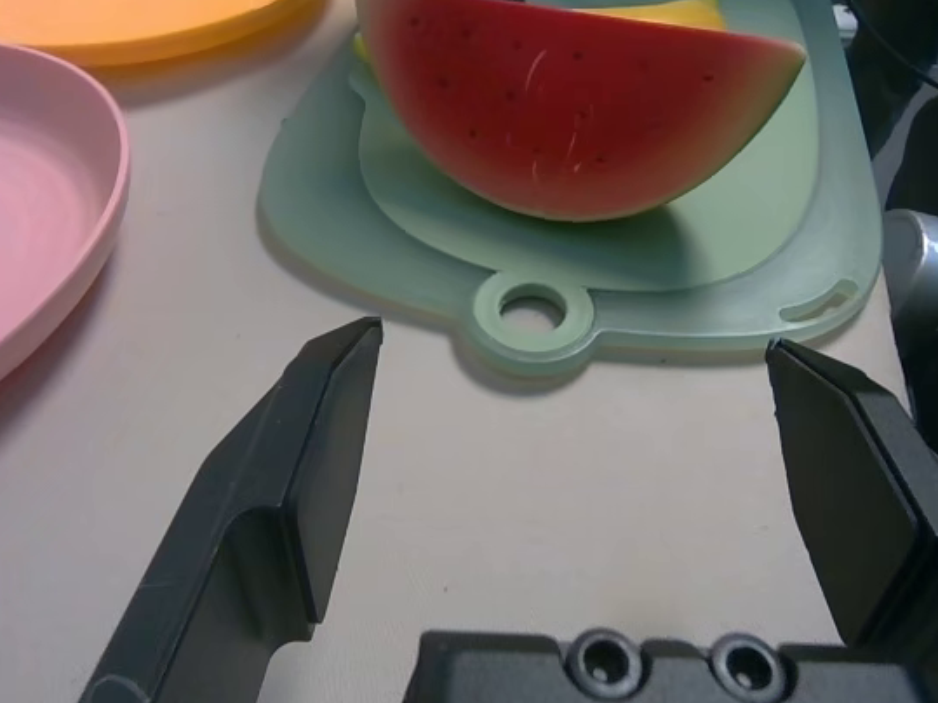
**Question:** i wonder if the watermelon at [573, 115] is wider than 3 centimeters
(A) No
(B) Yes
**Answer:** (B) Yes

